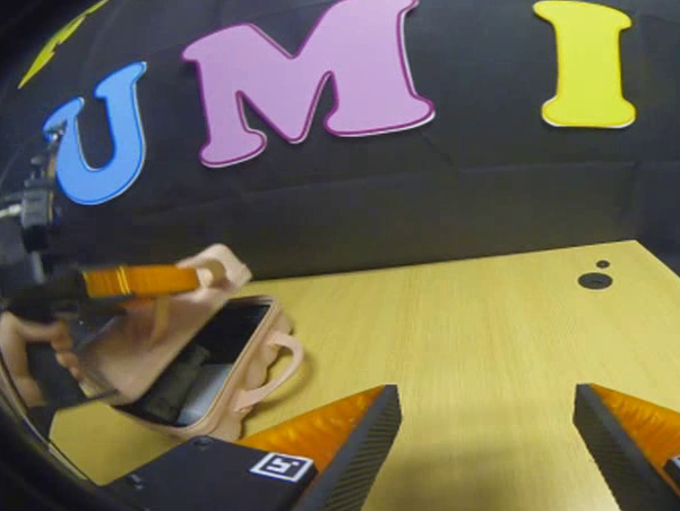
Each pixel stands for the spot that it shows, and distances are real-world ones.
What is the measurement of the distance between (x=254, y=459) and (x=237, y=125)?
1.720 ft

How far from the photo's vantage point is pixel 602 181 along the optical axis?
16.75 inches

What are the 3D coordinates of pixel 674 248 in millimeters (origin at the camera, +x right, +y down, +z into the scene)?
(680, -34, 456)

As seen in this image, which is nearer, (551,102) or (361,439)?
(361,439)

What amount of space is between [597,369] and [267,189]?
556mm

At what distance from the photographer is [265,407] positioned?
0.391 m

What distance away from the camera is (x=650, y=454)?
4.8 centimetres

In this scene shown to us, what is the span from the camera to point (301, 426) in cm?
10.9

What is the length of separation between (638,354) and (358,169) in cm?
48.1

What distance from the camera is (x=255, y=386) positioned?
0.396 m

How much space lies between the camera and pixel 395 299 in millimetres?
528

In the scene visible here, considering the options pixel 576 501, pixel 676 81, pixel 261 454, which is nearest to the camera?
pixel 261 454

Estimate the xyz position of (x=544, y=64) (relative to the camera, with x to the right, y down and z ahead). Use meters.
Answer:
(0.242, -0.318, 0.341)

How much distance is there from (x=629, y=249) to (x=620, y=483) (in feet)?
1.949

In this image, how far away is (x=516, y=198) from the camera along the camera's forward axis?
0.487 meters

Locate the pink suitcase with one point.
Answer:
(188, 369)

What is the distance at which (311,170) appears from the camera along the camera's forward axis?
51.9 centimetres

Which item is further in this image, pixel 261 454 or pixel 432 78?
pixel 432 78

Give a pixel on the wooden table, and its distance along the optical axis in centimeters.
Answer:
(487, 333), 39.6 centimeters
